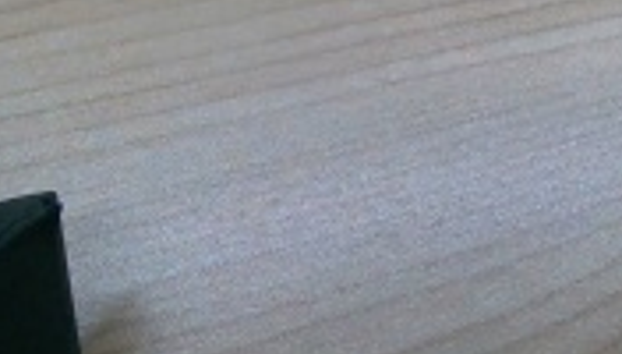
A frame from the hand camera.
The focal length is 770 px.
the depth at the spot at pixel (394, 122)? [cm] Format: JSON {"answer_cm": 11}
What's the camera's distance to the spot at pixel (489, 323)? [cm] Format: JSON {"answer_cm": 10}
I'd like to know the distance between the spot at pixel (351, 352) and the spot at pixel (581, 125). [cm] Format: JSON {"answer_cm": 5}
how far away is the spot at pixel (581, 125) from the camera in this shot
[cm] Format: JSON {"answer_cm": 11}
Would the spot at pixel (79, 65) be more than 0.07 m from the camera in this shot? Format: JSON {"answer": true}
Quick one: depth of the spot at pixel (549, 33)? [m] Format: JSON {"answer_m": 0.12}
